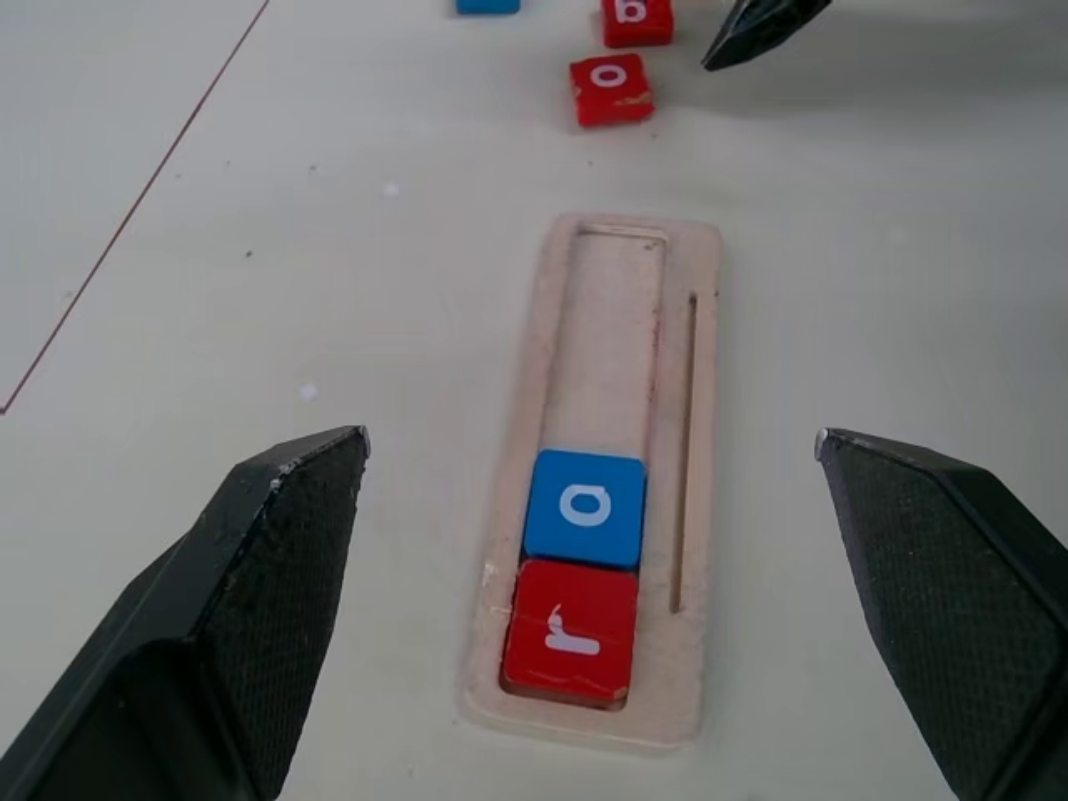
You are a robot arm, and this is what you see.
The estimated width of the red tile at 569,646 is 3 centimetres.
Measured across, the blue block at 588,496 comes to 3 centimetres.
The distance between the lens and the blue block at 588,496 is 18 centimetres.
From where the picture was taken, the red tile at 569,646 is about 16 centimetres away.
